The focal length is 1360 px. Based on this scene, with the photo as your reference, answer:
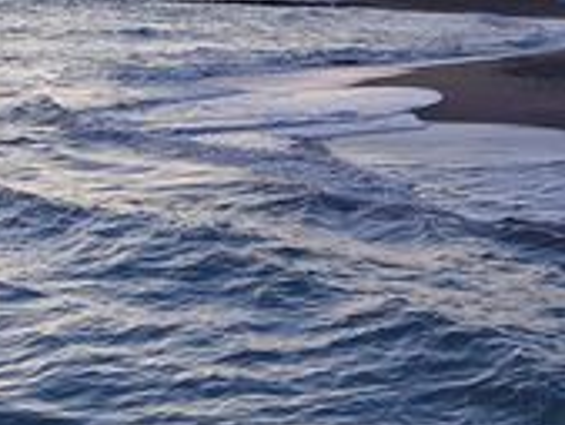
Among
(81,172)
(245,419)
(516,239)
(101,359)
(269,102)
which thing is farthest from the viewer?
(269,102)

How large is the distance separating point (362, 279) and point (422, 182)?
5092 mm

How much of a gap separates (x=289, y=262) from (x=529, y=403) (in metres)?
4.43

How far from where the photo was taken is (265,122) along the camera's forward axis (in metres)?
23.6

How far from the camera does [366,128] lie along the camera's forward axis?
21.8 metres

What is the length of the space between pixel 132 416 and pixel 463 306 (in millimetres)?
2746

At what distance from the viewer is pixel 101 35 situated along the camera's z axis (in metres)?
57.1

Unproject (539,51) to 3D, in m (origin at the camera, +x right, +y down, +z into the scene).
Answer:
(7.56, -4.77, 39.88)

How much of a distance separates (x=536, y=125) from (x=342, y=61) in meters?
17.4

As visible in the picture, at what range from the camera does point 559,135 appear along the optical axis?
20.0 m

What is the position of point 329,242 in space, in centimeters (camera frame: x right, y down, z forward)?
(45, 28, 1302)

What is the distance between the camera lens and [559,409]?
7925mm

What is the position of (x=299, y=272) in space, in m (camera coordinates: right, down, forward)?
(0.15, 0.51, 11.79)

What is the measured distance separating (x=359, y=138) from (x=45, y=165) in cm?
446

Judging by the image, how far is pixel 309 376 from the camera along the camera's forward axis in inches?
354

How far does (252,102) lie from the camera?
27.5 m

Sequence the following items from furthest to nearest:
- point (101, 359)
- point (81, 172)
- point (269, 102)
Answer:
1. point (269, 102)
2. point (81, 172)
3. point (101, 359)

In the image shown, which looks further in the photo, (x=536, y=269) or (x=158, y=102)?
(x=158, y=102)

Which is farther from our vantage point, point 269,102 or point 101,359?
point 269,102

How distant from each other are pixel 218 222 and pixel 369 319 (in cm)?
441

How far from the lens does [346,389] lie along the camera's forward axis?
342 inches

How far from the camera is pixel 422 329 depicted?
9652mm
